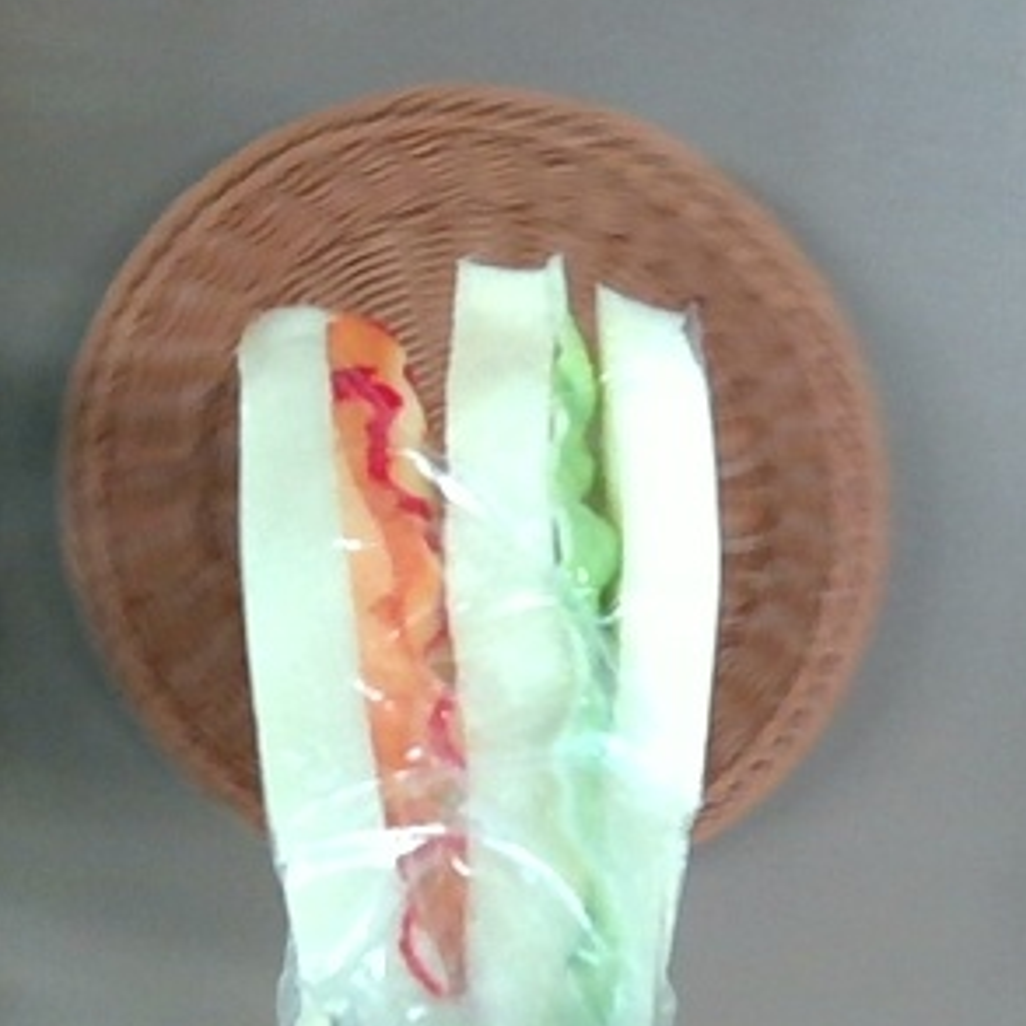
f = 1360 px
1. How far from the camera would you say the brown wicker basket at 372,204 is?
About 49.3 centimetres
